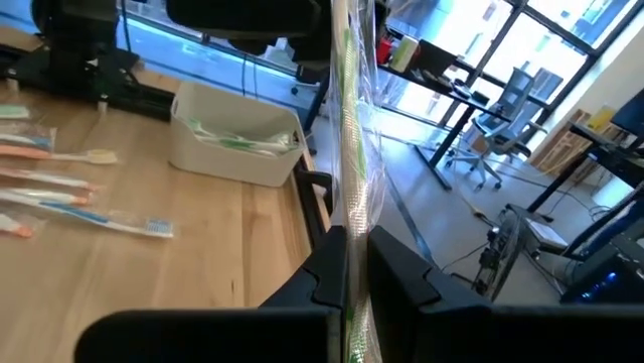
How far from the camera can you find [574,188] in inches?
147.67

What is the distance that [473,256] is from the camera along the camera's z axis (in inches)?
90.66

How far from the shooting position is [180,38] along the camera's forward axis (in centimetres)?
319.3

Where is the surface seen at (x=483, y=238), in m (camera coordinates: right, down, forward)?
(1.239, 0.452, 2.581)

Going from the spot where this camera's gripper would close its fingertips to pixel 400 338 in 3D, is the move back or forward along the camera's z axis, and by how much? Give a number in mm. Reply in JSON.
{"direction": "back", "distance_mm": 44}

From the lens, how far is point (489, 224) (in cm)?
285.8

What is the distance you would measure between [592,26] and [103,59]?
491.7cm

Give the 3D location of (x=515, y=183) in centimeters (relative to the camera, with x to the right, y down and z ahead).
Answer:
(228.2, 1.5, 392.9)

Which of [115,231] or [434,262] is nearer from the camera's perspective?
[115,231]

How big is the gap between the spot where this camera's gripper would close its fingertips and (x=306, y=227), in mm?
381

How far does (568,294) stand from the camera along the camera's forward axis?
2314 mm

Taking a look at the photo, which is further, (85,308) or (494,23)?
(494,23)

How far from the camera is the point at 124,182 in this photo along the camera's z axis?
1.330 ft

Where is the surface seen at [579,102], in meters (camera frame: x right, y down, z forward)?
(3.014, -0.953, 3.857)

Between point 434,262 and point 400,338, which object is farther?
point 434,262

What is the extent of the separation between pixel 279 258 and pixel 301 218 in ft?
0.31

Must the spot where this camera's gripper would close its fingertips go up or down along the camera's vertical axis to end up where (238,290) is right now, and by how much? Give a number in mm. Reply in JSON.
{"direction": "down", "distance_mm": 101}

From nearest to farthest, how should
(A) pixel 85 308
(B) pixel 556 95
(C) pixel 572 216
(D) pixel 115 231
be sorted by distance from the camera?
(A) pixel 85 308 < (D) pixel 115 231 < (C) pixel 572 216 < (B) pixel 556 95

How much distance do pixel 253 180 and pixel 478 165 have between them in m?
3.63

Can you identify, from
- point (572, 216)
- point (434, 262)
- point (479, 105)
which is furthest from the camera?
point (572, 216)

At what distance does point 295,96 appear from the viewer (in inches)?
126.25

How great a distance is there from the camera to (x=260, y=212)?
467 millimetres

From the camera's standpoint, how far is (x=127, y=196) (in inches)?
15.39

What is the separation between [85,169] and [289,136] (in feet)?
0.95

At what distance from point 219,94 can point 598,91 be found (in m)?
4.71

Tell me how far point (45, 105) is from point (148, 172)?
183mm

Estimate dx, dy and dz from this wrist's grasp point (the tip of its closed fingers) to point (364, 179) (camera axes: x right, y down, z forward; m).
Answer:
(0.001, -0.019, -0.009)
